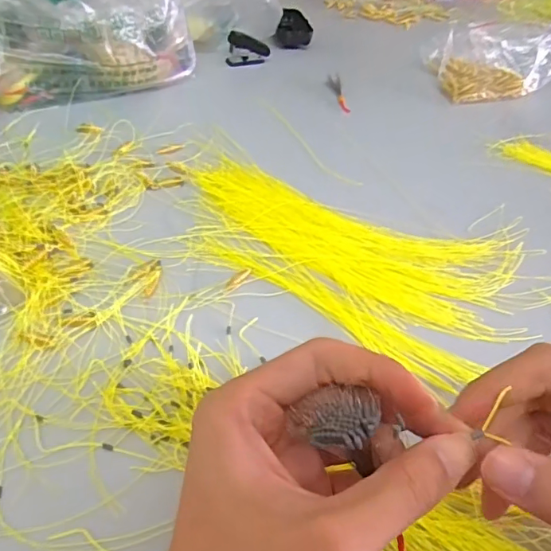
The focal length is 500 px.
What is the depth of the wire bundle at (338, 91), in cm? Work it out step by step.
Edge pixels: (335, 74), (347, 113)
Actual span ≈ 4.9 cm
Span in pixels = √((347 - 335)² + (113 - 74)²) = 41 px
Depth = focal length · actual span / span in pixels = 500 · 4.9 / 41 = 59.8 cm
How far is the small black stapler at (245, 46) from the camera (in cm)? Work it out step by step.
Edge pixels: (228, 48), (270, 48)
Actual span ≈ 5.3 cm
Span in pixels = 270 - 228 = 42 px
Depth = focal length · actual span / span in pixels = 500 · 5.3 / 42 = 63.1 cm
